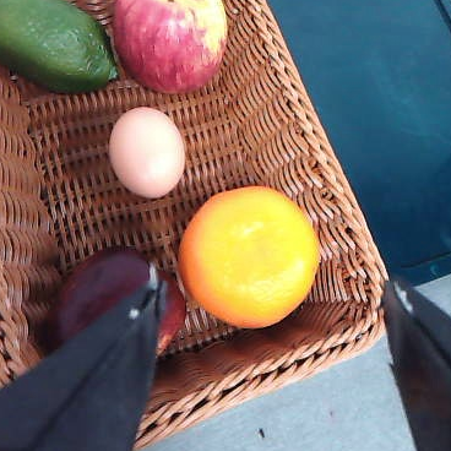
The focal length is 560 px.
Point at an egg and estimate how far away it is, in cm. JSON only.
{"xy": [145, 145], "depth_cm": 32.1}
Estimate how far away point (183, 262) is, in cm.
29.9
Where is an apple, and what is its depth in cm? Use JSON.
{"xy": [169, 12], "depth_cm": 32.4}
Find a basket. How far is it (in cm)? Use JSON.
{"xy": [44, 200], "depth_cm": 33.4}
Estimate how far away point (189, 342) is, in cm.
32.0
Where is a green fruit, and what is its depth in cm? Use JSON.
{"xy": [36, 33], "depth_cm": 32.2}
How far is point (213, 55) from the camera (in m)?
0.349
